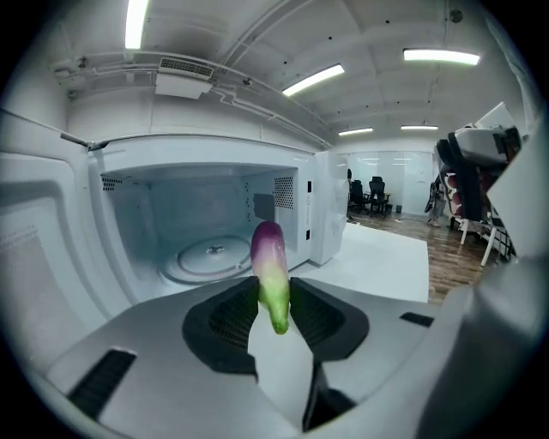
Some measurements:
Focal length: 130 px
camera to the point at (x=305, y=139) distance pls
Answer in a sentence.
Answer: I'd say 445.6 centimeters.
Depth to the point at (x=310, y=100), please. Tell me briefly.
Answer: Roughly 306.2 centimeters.
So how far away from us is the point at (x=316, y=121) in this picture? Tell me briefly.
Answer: Roughly 415.6 centimeters.
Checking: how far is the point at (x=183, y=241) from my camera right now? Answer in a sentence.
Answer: The depth is 32.9 centimeters.
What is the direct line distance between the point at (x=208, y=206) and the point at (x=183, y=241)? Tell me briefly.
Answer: 13.1 centimeters or so.
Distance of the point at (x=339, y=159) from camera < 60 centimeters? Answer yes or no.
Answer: Yes
